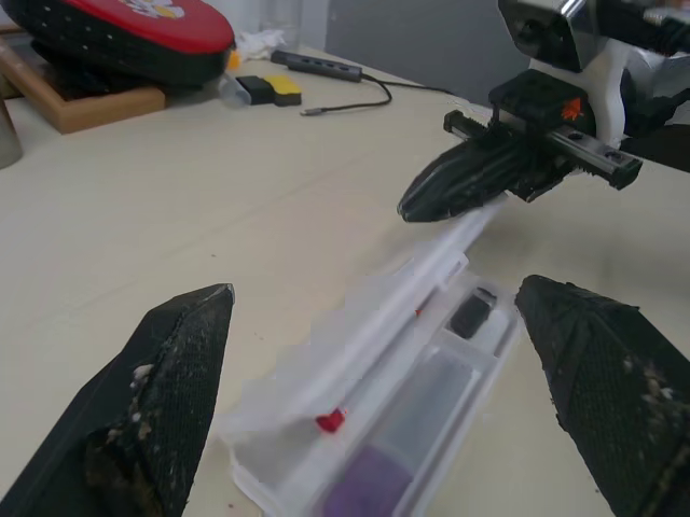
Estimate the true distance between the spot at (x=262, y=47) and the spot at (x=473, y=193). [millimetres]
668 mm
Given 30 mm, is the spot at (x=628, y=396) nearer the camera than that?
nope
I'd like the distance from the camera to the spot at (x=412, y=374). [millimetres]
242 mm
Check which of the spot at (x=23, y=97) and the spot at (x=635, y=164) is farther from the camera.
the spot at (x=23, y=97)
Report the depth value at the spot at (x=297, y=443). [millimetres]
204 mm
which is deeper the spot at (x=473, y=193) or the spot at (x=262, y=47)
the spot at (x=262, y=47)
Give the 3D distance separating the spot at (x=635, y=164) and the spot at (x=412, y=374). [millimetres]
155 mm
